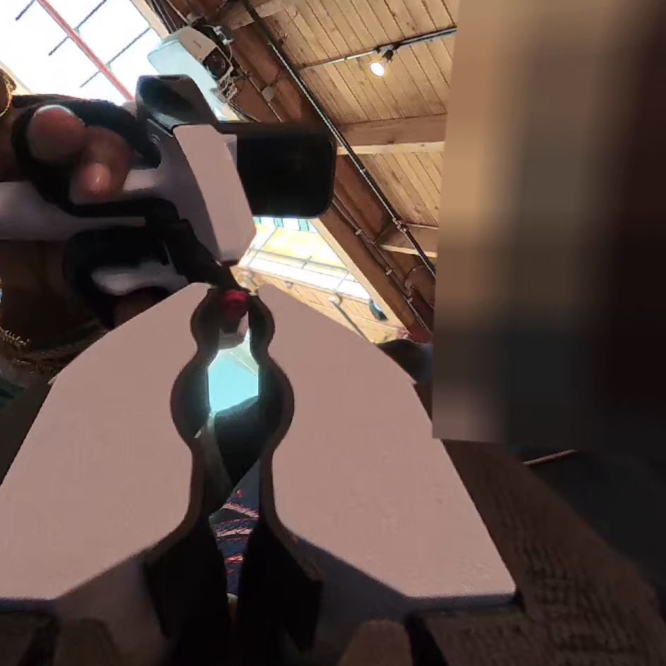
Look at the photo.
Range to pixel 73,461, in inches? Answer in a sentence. The distance from the camera to pixel 73,461 is 2.9 inches.
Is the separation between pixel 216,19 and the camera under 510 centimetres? yes
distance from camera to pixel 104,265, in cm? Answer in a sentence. The camera is separated from pixel 104,265 by 19.3 centimetres.
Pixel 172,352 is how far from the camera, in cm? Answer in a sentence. The estimated depth of pixel 172,352 from the camera is 9.8 centimetres.
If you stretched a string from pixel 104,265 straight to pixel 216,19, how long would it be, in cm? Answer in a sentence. From pixel 104,265 to pixel 216,19 it is 452.6 centimetres.
